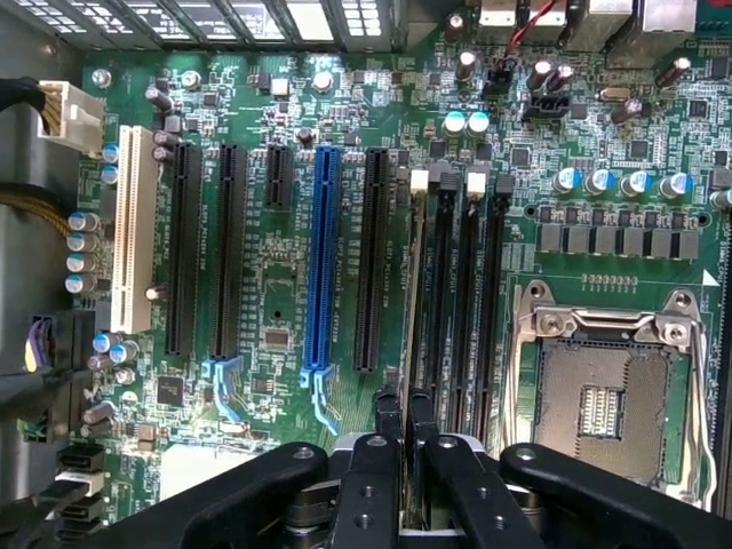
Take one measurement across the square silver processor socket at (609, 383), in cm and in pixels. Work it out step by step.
Real size ≈ 7.1 cm
Edges: (509, 377), (688, 388)
Size in pixels = √((688 − 509)² + (388 − 377)²) = 179 px
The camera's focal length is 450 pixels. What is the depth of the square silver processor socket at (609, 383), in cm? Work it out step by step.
Depth = focal length × real size / size in pixels = 450 × 7.1 / 179 = 17.8 cm
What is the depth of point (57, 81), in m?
0.176
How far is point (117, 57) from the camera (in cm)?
19.7
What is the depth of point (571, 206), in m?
0.180
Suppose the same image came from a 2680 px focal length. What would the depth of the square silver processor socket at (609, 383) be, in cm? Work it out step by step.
Depth = focal length × real size / size in pixels = 2680 × 7.1 / 179 = 106.3 cm
